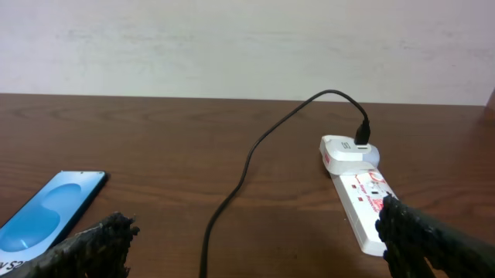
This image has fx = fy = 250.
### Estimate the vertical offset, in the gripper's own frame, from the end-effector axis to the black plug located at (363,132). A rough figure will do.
The TCP, moving up or down in the gripper's frame to center on the black plug located at (363,132), needs to go 6 cm down.

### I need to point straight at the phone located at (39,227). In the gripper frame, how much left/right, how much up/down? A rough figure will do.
In the tool frame, pointing the fingers straight at the phone located at (39,227) calls for a shift of 23 cm to the left and 14 cm down.

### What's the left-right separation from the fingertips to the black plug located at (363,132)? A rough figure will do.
About 16 cm to the right, I think.

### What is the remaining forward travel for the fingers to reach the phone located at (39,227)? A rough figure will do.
14 cm in the pointing direction.

